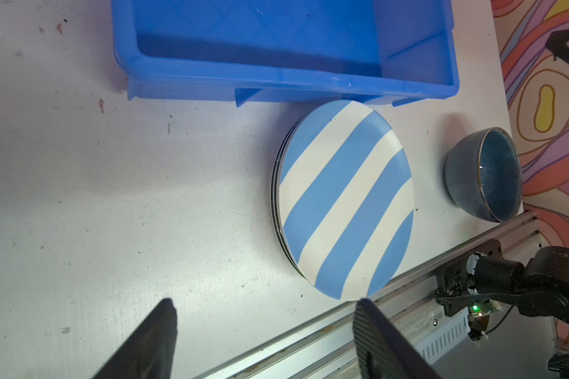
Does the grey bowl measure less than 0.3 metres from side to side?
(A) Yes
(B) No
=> A
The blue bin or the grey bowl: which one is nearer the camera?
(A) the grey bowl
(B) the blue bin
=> B
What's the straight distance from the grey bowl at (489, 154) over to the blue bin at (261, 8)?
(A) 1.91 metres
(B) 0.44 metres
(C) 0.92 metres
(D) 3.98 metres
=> B
